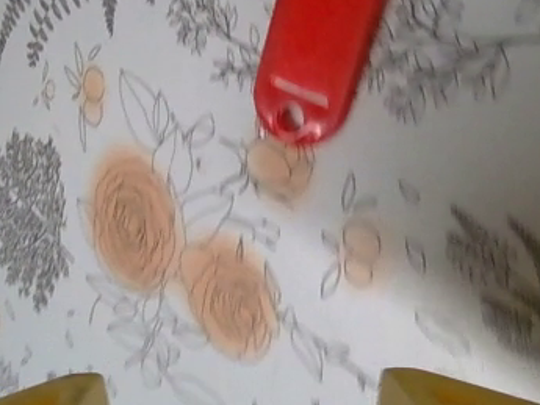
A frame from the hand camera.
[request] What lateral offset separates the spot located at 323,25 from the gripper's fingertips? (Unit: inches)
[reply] 0.6 inches right
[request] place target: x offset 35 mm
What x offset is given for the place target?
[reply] The x offset given for the place target is 35 mm.
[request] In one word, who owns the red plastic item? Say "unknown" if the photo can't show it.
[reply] Unknown
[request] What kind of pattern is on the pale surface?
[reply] It has a botanical pattern of orange-tinted blooms and grey leafy sprigs.
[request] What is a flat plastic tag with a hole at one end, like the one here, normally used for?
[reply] It is normally attached to keys to label or identify them.
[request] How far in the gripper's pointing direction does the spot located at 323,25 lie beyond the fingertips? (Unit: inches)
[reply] about 2.0 inches
